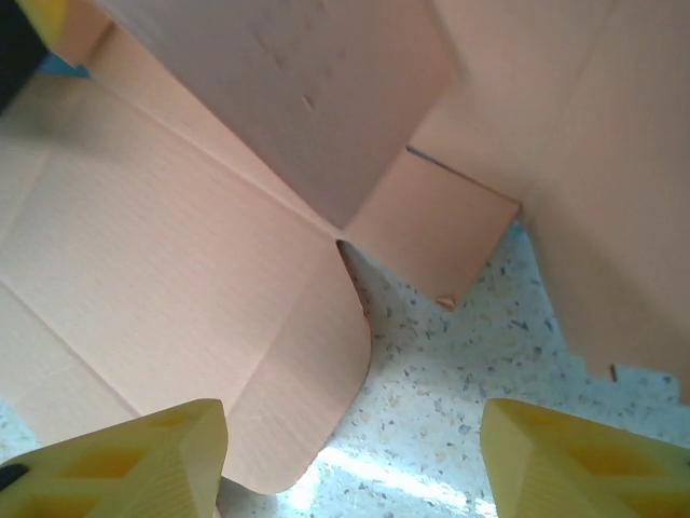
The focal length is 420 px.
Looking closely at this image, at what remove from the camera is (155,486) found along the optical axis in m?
0.06

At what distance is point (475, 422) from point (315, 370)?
56 millimetres

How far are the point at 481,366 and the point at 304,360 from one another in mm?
61

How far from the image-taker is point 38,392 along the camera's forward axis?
190 mm

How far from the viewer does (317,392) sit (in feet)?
0.49

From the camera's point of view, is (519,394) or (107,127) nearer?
(519,394)

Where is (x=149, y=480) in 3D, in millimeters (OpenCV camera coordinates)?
(-29, 32, 61)

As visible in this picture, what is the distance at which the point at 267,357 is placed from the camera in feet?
0.51

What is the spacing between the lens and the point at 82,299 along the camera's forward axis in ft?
0.60

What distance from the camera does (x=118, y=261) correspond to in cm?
17.9

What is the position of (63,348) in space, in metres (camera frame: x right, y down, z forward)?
(-0.127, 0.038, 0.186)

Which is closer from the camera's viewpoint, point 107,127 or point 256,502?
point 256,502

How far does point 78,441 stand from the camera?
7.1cm

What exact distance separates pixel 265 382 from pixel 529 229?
0.10 metres

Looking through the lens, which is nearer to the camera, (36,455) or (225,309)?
(36,455)

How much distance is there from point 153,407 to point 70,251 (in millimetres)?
80

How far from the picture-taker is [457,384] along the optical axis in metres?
0.14

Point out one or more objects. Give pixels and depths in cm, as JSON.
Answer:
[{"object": "paper box", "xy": [184, 292], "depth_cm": 16.9}]
